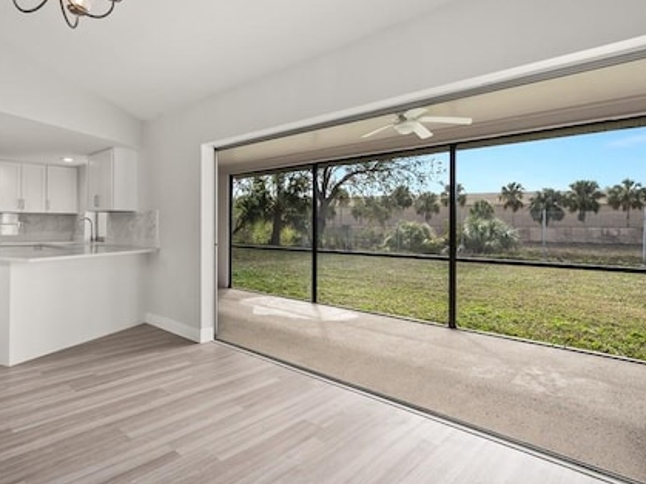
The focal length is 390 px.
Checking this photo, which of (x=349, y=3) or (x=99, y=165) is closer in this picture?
(x=349, y=3)

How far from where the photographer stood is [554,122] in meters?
4.22

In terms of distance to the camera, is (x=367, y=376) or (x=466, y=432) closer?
(x=466, y=432)

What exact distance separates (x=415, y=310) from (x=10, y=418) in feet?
14.7

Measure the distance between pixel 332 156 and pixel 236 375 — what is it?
3709 mm

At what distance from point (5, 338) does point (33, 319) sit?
0.80 ft

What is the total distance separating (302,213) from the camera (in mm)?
6501

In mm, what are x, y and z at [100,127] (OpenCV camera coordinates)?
(-2401, -1238, 3985)

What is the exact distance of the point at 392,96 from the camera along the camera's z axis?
250 centimetres

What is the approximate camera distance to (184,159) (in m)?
4.00

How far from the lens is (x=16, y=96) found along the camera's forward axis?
3156mm

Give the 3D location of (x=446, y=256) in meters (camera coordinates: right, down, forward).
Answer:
(1.51, 0.17, 5.12)

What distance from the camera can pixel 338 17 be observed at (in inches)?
97.6

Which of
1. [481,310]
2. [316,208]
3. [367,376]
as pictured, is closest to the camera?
[367,376]

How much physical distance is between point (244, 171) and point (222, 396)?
511 centimetres

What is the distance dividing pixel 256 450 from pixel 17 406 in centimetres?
166

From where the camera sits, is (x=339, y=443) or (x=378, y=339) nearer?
(x=339, y=443)

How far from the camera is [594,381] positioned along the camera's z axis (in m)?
3.41

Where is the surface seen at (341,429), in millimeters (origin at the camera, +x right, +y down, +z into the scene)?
(92, 1088, 2367)

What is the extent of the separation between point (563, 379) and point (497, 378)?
0.54m

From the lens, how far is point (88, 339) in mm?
3837

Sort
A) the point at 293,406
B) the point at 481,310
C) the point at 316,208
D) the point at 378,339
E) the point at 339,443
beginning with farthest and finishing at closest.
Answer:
the point at 316,208 > the point at 481,310 > the point at 378,339 > the point at 293,406 > the point at 339,443

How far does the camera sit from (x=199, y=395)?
2.71 m
